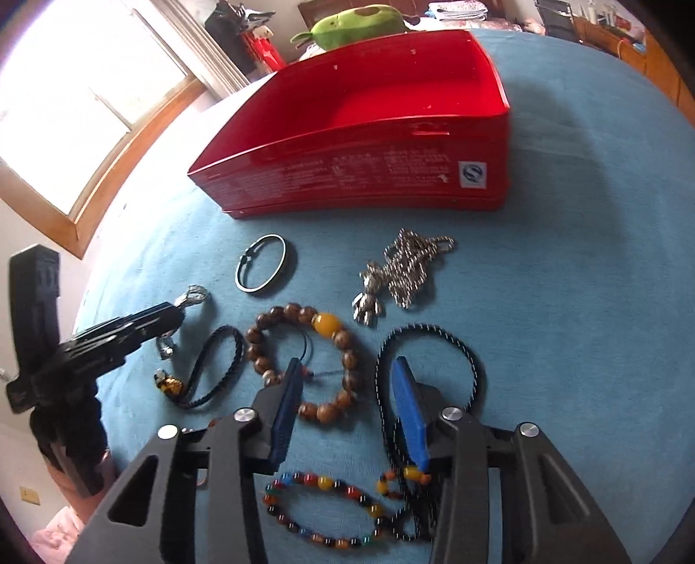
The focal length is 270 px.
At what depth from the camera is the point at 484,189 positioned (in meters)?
0.130

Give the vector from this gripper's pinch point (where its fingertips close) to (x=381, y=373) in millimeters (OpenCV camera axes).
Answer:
(17, 4, 4)

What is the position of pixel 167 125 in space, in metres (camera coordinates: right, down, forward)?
(-1.148, -1.090, 1.155)

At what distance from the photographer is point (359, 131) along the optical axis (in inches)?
4.71

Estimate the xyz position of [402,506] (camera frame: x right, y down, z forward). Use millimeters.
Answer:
(28, 106, 101)

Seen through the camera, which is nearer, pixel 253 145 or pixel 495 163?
pixel 495 163

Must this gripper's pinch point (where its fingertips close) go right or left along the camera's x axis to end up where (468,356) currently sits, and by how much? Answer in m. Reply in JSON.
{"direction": "right", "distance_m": 0.058}

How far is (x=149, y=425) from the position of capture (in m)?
0.185

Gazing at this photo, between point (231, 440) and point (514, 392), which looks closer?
point (231, 440)

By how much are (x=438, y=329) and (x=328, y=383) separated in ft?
0.215

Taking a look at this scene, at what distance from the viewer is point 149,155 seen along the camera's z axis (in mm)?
1095

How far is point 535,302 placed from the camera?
11.5 centimetres

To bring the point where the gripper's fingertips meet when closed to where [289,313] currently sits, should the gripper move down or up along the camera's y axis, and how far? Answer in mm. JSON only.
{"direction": "up", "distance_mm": 25}

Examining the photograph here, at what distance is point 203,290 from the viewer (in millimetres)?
208

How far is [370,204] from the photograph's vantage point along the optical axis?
0.175m

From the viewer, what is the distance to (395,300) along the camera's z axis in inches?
5.65

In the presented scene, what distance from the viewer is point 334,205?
186 mm

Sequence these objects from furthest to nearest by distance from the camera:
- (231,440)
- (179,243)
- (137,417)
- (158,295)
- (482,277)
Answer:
(179,243) > (158,295) > (137,417) > (482,277) > (231,440)

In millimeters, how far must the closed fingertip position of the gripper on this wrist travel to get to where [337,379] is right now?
16

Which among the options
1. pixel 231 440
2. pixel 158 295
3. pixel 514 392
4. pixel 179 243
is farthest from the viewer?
pixel 179 243

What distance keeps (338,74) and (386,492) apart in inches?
16.25

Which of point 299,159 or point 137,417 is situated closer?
point 299,159

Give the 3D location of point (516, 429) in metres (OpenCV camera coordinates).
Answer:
(0.055, 0.043, 0.065)

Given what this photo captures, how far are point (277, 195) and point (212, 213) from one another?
12.5 cm

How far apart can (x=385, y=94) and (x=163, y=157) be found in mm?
712

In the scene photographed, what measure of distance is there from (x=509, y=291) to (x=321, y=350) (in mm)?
110

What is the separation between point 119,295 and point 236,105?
498mm
